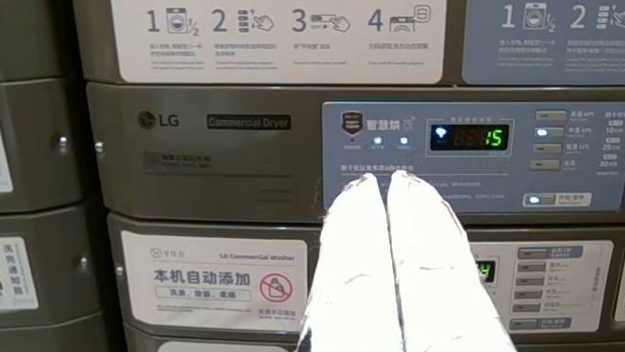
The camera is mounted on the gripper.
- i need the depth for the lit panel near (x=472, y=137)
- 0.543 meters
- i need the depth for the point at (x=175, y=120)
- 0.566 meters
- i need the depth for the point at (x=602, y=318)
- 0.606 meters
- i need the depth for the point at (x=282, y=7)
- 0.522 meters
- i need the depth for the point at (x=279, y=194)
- 0.577 meters
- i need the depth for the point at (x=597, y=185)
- 0.555 meters
